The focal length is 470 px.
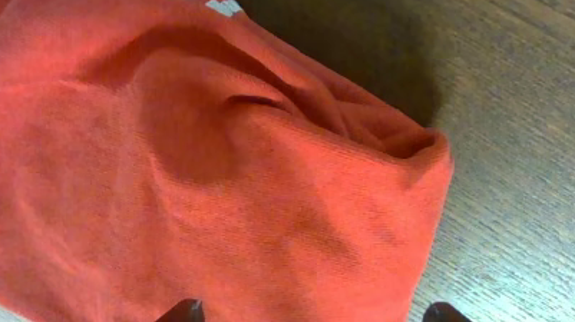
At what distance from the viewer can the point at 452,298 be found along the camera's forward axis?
0.169 meters

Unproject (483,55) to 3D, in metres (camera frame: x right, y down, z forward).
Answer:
(0.061, -0.033, 0.141)

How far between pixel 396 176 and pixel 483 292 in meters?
0.076

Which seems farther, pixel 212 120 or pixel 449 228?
pixel 449 228

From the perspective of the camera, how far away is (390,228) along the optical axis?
123mm

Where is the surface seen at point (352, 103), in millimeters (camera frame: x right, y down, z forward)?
(18, -16, 130)

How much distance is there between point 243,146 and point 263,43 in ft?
0.094

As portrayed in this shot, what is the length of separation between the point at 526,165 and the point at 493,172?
0.010 meters

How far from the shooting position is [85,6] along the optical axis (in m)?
0.132

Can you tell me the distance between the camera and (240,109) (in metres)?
0.124

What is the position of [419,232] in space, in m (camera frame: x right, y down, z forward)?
(0.035, 0.019, 0.123)

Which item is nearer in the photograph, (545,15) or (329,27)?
(545,15)

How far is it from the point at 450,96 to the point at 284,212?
0.068 metres

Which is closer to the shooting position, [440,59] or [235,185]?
[235,185]

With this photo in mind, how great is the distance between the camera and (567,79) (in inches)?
5.28

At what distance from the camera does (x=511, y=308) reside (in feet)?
0.531

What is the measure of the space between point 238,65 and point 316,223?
0.048 meters

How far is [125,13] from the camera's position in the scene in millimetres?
131

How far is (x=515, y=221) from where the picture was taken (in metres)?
0.152

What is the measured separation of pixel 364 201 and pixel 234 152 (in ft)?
0.120

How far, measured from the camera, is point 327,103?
0.125m
